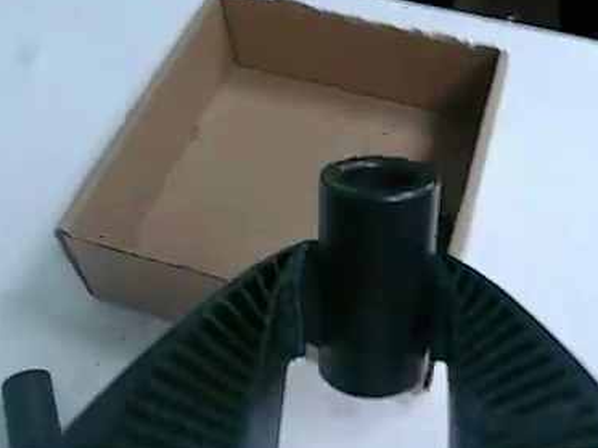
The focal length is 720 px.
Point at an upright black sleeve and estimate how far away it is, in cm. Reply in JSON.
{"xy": [378, 275], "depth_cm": 13.2}
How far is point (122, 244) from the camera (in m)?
0.319
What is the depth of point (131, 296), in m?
0.300
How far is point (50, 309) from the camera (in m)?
0.308
